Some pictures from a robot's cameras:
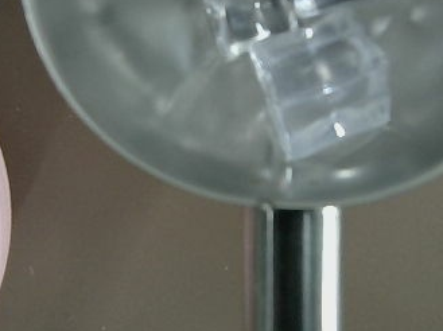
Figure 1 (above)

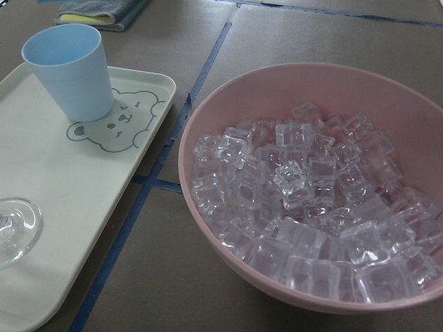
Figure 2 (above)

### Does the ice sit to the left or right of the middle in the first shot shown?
right

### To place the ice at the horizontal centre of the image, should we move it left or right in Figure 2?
left

